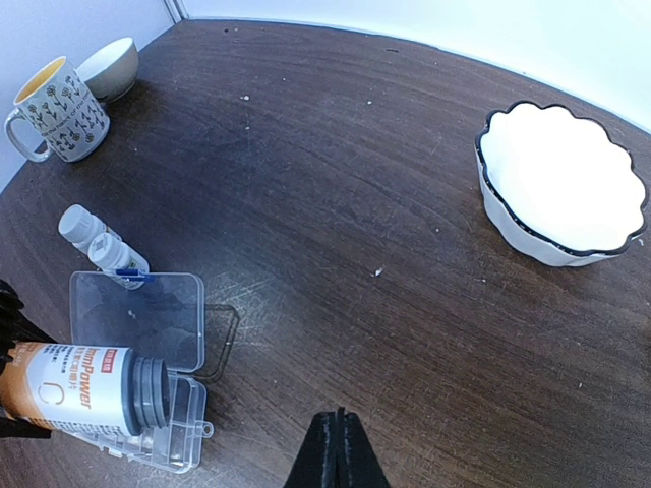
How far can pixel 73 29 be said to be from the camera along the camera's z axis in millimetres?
424

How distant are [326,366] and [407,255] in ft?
0.303

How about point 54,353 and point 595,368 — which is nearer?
point 54,353

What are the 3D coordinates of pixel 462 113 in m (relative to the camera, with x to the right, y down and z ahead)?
(0.125, -0.122, 0.296)

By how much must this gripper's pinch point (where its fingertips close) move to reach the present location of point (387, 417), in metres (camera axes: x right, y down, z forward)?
(0.032, 0.049, 0.092)

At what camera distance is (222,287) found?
0.243 meters

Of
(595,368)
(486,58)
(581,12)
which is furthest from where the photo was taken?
(486,58)

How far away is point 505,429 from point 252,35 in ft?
1.808

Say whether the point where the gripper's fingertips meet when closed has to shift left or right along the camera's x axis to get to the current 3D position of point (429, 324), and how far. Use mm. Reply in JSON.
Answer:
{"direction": "right", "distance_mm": 61}

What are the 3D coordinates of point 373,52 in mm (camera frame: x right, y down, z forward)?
(52, -227, 369)

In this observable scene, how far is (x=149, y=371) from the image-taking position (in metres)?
0.157

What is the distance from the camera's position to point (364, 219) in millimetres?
254

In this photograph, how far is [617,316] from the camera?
18.3 centimetres

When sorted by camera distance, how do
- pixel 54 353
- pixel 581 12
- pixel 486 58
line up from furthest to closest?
pixel 486 58 > pixel 581 12 > pixel 54 353

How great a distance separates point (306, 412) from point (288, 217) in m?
0.143

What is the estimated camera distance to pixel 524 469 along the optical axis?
5.99 inches

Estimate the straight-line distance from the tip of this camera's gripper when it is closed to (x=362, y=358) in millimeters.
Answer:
115

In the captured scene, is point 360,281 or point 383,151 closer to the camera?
point 360,281

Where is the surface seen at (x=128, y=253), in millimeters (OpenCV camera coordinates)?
(-155, 9, 234)

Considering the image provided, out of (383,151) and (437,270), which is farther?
(383,151)

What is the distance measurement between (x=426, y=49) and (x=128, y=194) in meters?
0.375

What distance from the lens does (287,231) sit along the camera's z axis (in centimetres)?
25.9

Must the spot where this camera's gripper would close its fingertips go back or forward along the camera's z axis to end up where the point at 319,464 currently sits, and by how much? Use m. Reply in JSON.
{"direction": "back", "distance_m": 0.027}

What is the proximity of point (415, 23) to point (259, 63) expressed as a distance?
0.205m

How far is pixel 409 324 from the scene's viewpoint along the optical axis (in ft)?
0.691

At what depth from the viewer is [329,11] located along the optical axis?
420mm

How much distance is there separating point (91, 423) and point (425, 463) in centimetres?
18.5
